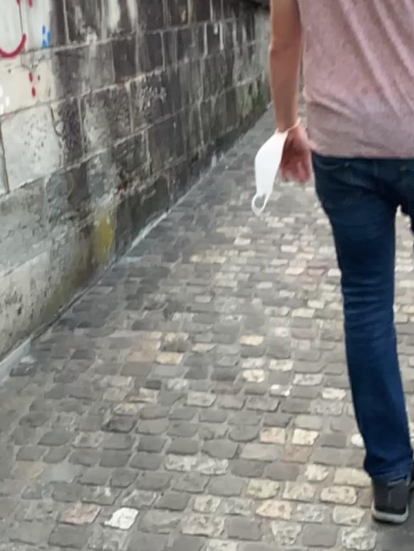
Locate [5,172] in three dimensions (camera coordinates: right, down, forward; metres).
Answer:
(-0.73, -0.37, 3.74)

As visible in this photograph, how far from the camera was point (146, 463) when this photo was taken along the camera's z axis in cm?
308

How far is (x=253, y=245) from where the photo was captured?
4971 millimetres

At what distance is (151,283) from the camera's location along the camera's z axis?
4551 mm

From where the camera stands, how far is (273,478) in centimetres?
297

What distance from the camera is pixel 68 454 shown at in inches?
124

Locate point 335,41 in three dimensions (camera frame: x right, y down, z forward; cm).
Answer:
(31, -56, 246)

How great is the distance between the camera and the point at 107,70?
4817mm

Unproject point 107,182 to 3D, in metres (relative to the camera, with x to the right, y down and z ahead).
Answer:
(-0.46, -0.43, 4.83)

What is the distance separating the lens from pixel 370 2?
2.38 m

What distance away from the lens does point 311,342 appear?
3.90 metres

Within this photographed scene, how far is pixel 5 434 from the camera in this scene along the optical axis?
3.30 m
